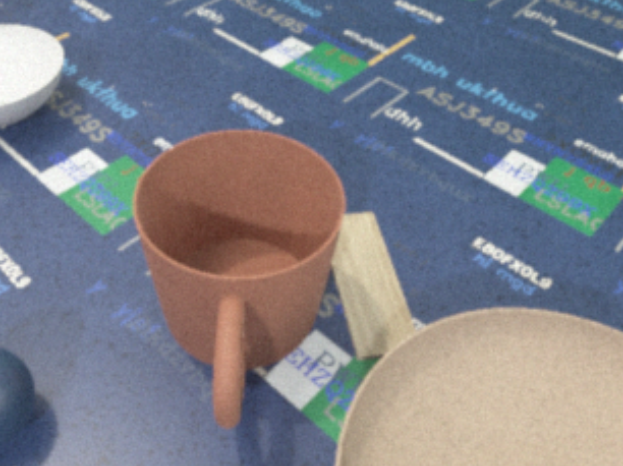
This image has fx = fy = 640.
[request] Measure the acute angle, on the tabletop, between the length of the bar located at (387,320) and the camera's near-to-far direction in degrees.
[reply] 16 deg
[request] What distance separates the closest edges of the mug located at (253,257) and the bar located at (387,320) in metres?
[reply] 0.012 m
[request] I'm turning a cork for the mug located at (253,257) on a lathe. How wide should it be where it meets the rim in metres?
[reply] 0.087 m
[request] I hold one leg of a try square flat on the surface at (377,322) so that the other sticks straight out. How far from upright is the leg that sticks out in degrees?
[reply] 0 deg
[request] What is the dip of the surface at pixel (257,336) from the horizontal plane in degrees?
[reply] 85 deg
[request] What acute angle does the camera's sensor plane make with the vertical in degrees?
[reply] 47 deg
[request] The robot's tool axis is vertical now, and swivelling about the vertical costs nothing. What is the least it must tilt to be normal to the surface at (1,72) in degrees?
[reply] 41 deg
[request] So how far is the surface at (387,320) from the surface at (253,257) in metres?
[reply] 0.077 m
